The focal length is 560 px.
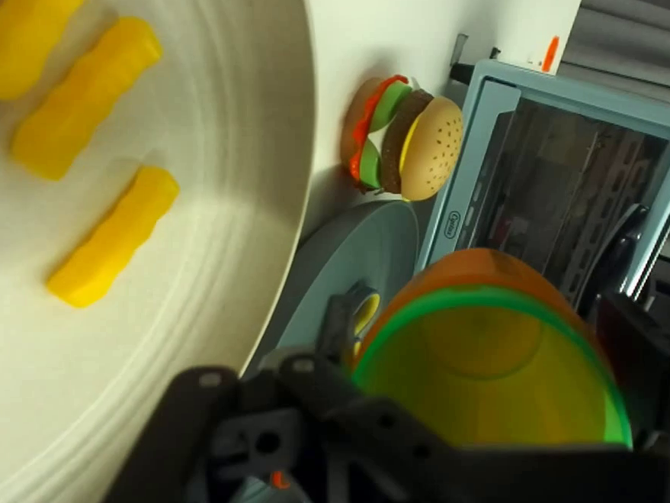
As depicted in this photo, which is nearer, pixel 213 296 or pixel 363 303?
pixel 213 296

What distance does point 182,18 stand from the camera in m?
0.174

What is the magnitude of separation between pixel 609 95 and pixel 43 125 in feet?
1.209

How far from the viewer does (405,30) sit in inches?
14.04

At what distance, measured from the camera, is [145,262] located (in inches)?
8.52

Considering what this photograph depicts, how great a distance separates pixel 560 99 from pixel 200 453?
39.5cm

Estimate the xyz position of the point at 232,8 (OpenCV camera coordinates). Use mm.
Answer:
(-32, -77, 179)

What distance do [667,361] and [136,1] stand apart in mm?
166

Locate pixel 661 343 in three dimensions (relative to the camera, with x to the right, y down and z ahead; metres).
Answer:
(0.077, 0.022, 0.128)

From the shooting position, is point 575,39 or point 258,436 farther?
point 575,39

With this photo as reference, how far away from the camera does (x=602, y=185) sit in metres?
0.425

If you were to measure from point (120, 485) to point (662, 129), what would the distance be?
0.415 meters

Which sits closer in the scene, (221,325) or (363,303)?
(221,325)

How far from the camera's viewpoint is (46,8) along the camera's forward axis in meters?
0.135

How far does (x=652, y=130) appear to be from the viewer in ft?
1.267

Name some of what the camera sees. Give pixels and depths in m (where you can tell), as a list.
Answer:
- pale plate (203, 223): 0.235 m
- green cup (486, 382)

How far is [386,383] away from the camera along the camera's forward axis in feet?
0.526

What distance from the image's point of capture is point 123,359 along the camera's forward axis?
0.745ft
